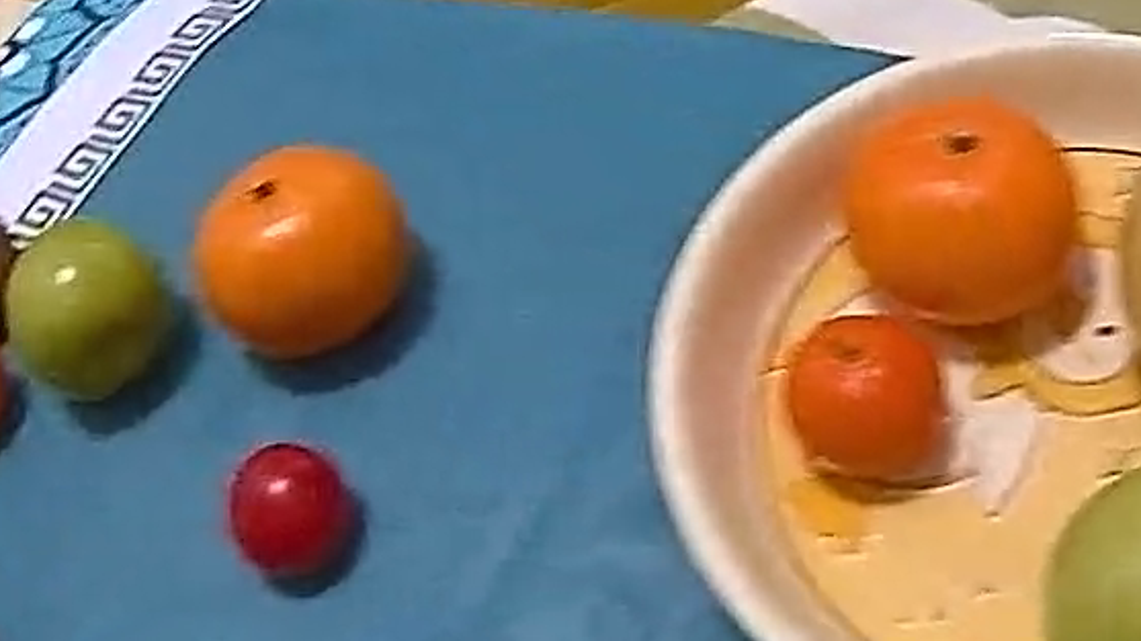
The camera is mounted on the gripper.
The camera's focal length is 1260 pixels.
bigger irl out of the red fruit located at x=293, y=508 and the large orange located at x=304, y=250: the large orange
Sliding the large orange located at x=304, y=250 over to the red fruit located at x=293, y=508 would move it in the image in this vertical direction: down.
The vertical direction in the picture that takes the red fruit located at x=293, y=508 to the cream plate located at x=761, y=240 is up.
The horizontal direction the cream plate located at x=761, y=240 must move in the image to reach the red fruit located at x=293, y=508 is left.
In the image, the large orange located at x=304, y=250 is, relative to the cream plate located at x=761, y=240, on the left.
